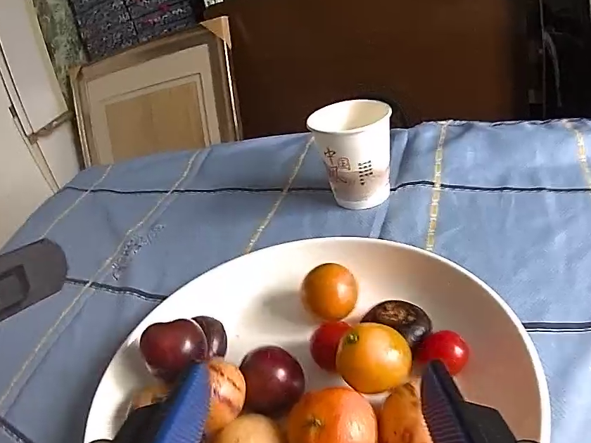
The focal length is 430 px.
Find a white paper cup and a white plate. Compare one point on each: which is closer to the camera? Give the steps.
White paper cup: pixel (351, 132), depth ≈ 33.9 cm
White plate: pixel (253, 290), depth ≈ 30.7 cm
Compare the depths: 30.7 < 33.9
Closer to the camera: white plate
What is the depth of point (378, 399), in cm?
22.7
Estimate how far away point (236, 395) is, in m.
0.202
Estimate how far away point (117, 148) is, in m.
1.354
